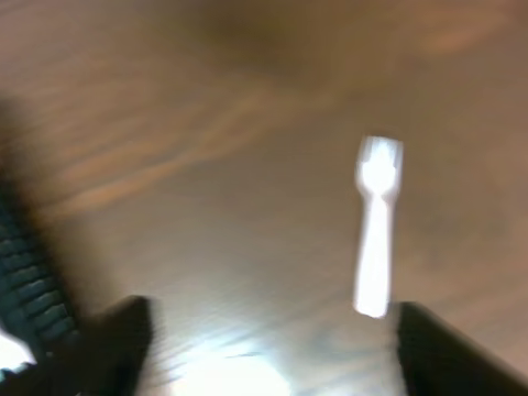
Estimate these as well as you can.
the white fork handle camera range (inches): 12.9
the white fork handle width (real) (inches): 1.2
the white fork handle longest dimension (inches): 4.3
